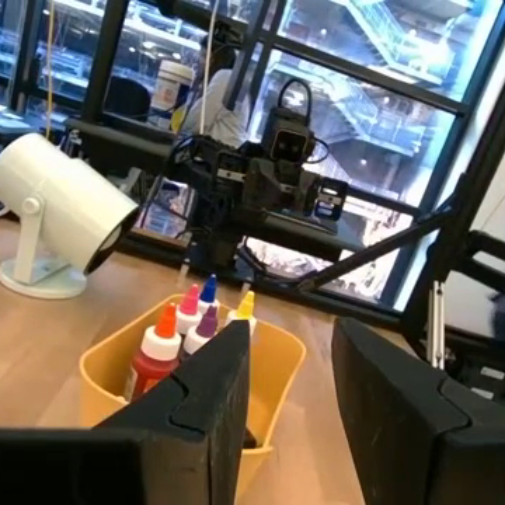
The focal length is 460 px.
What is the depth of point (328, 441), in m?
0.446
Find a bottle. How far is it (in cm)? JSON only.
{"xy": [199, 330], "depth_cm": 35.7}
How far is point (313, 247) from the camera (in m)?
1.134
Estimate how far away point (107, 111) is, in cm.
115.6
